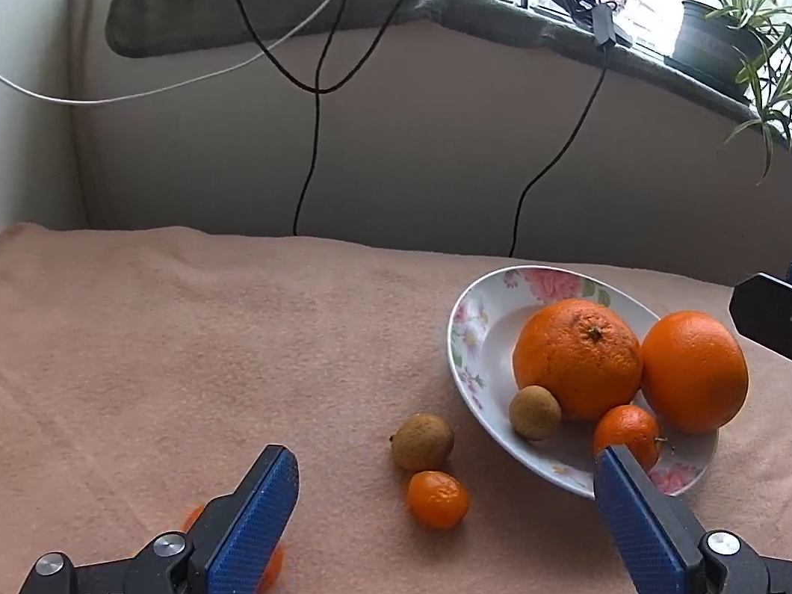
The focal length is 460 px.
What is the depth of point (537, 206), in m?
0.51
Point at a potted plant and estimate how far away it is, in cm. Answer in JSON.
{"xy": [747, 45], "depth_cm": 39.4}
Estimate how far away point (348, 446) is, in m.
0.22
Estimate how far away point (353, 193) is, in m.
0.45
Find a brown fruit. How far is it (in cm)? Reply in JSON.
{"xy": [424, 443], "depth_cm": 20.5}
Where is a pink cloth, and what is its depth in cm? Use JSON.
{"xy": [96, 385], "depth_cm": 19.4}
